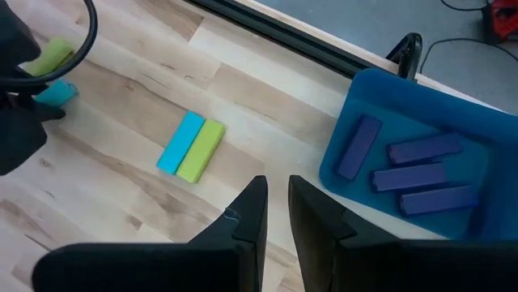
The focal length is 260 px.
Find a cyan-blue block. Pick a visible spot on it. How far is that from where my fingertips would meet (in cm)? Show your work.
Where the fingertips would meet: pixel (283, 188), depth ≈ 10.9 cm
Cyan-blue block: pixel (176, 148), depth ≈ 31.0 cm
Ahead = object depth − fingertip depth = 31.0 − 10.9 = 20.1 cm
Right of the fingertips ≈ -10.6 cm
Down from the fingertips ≈ -1.3 cm
Distance = √(ahead² + right² + down²) = √(20.1² + (-10.6)² + (-1.3)²) = 22.8 cm
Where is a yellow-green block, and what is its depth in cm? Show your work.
Pixel: (195, 162)
Opposite edges: (185, 179), (217, 122)
Size in pixels = √((217 − 185)² + (179 − 122)²) = 65 px
Physical size ≈ 7.5 cm
Depth = focal length × physical size ÷ size in pixels = 260 × 7.5 ÷ 65 = 30.0 cm
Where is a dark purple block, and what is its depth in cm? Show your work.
Pixel: (369, 125)
Opposite edges: (344, 177), (373, 117)
Size in pixels = √((373 − 344)² + (177 − 117)²) = 67 px
Physical size ≈ 7.6 cm
Depth = focal length × physical size ÷ size in pixels = 260 × 7.6 ÷ 67 = 29.5 cm
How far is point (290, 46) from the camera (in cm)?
33.0
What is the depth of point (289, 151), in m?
0.314
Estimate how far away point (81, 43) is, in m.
0.359
